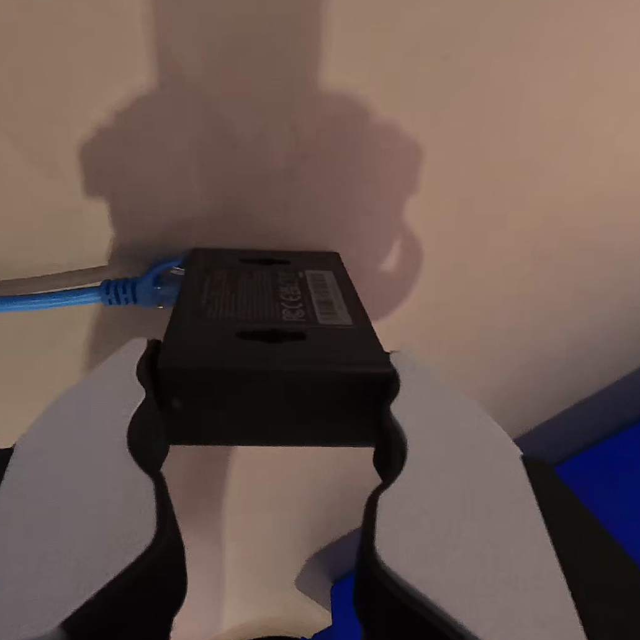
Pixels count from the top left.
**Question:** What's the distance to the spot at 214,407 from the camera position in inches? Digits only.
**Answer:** 4.5

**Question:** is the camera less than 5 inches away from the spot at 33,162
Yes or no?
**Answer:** no

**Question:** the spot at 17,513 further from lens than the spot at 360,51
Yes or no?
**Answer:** no

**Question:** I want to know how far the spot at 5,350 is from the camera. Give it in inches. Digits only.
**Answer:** 7.3

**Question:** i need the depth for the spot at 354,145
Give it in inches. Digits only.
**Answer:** 6.9

